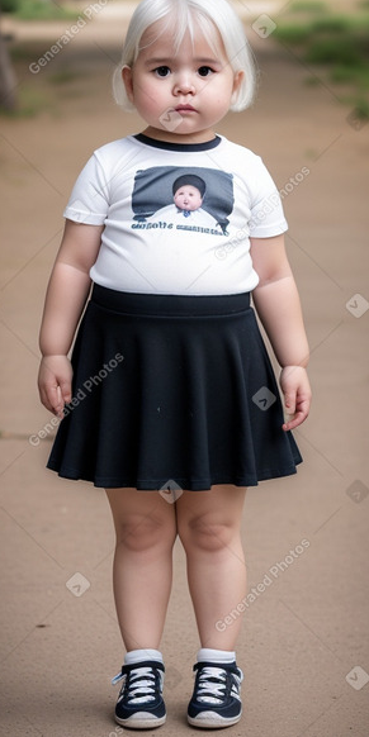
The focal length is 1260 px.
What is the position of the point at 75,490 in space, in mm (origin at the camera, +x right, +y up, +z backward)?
(-349, -392, -4041)

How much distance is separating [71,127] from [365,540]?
9272mm

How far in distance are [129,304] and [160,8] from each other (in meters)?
0.59

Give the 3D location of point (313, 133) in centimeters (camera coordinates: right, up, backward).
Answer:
(118, 215, -1154)

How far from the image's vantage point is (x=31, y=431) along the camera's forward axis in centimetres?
463

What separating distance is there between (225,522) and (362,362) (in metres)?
2.87

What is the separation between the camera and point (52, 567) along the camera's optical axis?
3462 mm

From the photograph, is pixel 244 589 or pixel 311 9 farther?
pixel 311 9

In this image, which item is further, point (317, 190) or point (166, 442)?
point (317, 190)

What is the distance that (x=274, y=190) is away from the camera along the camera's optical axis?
8.57ft

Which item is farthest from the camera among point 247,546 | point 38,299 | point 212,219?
point 38,299

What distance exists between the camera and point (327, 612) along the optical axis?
10.5 ft

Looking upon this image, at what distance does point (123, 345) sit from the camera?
254cm

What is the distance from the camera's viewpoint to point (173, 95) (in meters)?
2.50

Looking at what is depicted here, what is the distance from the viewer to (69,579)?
3.39 m

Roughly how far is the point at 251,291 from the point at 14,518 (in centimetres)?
146

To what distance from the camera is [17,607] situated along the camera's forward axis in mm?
3238

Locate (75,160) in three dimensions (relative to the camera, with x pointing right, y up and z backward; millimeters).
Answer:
(-942, 1801, -10877)

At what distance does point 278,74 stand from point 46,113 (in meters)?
3.52

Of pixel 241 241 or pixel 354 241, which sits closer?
pixel 241 241

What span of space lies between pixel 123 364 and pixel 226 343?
0.21 metres

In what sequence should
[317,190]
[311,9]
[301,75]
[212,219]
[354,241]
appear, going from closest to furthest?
1. [212,219]
2. [354,241]
3. [317,190]
4. [301,75]
5. [311,9]

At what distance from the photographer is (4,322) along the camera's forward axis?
6.31 meters
